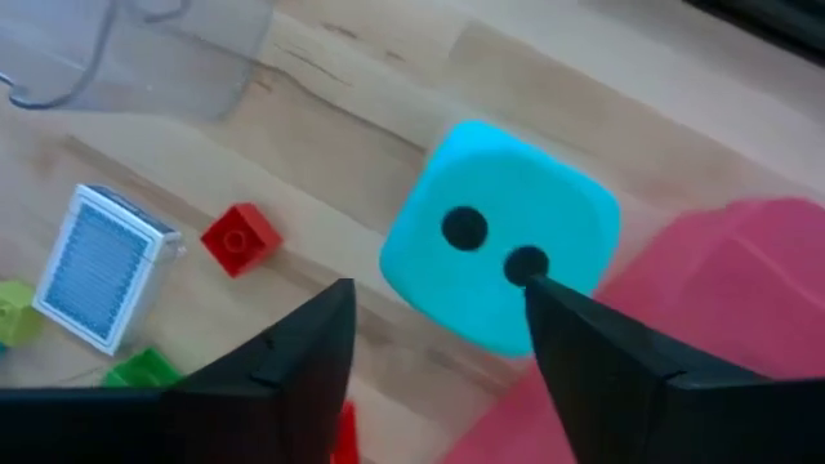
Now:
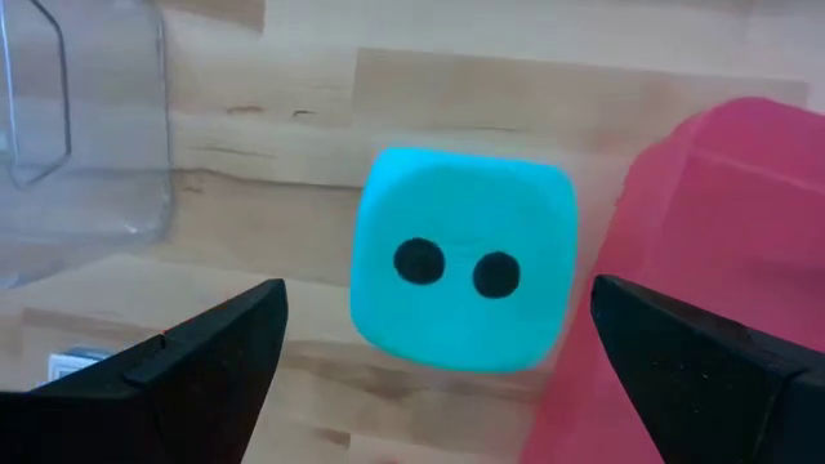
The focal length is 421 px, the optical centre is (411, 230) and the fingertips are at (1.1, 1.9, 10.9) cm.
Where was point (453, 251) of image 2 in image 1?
[498, 231]
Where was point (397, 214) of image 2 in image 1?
[462, 181]
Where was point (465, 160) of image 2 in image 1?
[541, 157]
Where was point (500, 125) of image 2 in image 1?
[569, 140]
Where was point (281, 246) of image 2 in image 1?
[326, 169]
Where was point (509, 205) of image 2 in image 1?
[564, 211]
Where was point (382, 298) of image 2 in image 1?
[419, 248]
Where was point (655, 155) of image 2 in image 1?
[698, 221]
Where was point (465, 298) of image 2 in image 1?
[492, 276]
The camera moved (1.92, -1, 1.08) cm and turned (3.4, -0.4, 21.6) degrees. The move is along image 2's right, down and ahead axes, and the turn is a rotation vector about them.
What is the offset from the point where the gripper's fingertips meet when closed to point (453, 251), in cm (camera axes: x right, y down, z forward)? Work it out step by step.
Same point in image 1: (498, 231)
Lens distortion: small
With the camera's turn undone = (498, 231) rotated by (-3.4, 0.4, -21.6) degrees = (500, 223)
Parallax in x = 500 - 453 = 47 px
Pixels from centre = 500 - 411 = 89 px
Depth = (focal length * move right - pixels from centre * move ahead) / parallax = (421 * 1.92 - 89 * 1.08) / 47 = (808.32 - 96.12) / 47 = 712.2 / 47 = 15.2 cm
Right of the camera = (x - centre x) * depth / focal length = (453 - 411) * 15.2 / 421 = 1.5 cm
Down from the camera = (y - centre y) * depth / focal length = (251 - 230) * 15.2 / 421 = 0.8 cm
From the fingertips = (right, down, depth) - fingertips = (1.5, 0.8, 15.2) - (1.1, 1.9, 10.9) = (0.4, -1.1, 4.3) cm
Between the fingers? no
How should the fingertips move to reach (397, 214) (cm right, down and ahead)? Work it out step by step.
Same point in image 1: (462, 181)
Lens distortion: small
With the camera's turn undone = (462, 181) rotated by (-3.4, 0.4, -21.6) degrees = (448, 190)
Parallax in x = 448 - 397 = 51 px
Pixels from centre = 448 - 411 = 37 px
Depth = (focal length * move right - pixels from centre * move ahead) / parallax = (421 * 1.92 - 37 * 1.08) / 51 = (808.32 - 39.96) / 51 = 768.36 / 51 = 15.1 cm
Right of the camera = (x - centre x) * depth / focal length = (397 - 411) * 15.1 / 421 = -0.5 cm
Down from the camera = (y - centre y) * depth / focal length = (214 - 230) * 15.1 / 421 = -0.6 cm
From the fingertips = (right, down, depth) - fingertips = (-0.5, -0.6, 15.1) - (1.1, 1.9, 10.9) = (-1.6, -2.5, 4.2) cm
Between the fingers? no
